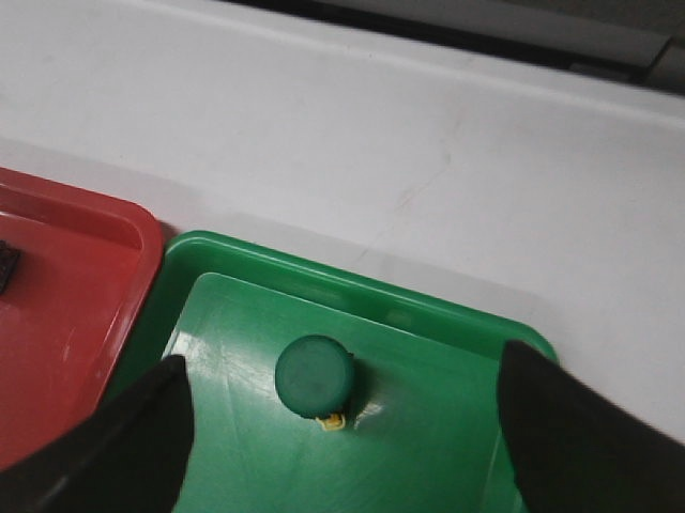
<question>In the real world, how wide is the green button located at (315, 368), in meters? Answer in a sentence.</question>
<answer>The true width of the green button located at (315, 368) is 0.037 m.</answer>
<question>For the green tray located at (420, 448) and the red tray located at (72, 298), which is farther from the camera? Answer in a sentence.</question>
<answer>Of the green tray located at (420, 448) and the red tray located at (72, 298), the one farther from the camera is the red tray.</answer>
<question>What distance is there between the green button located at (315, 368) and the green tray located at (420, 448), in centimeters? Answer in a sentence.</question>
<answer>Measured point to point, the green button located at (315, 368) and the green tray located at (420, 448) are 9.9 cm apart.</answer>
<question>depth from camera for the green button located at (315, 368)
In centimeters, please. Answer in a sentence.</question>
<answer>Relative to the camera, the green button located at (315, 368) sits at a depth of 24.9 cm.</answer>
